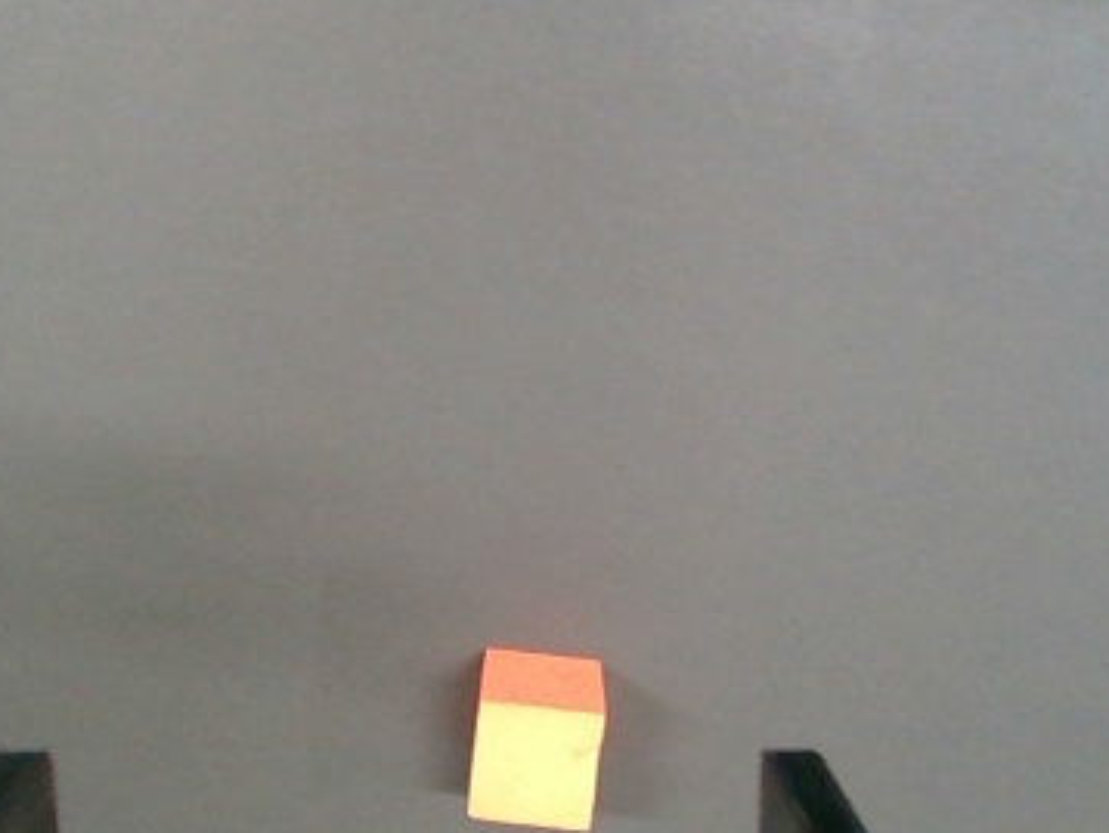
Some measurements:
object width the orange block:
2.3 inches
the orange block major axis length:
3.3 inches
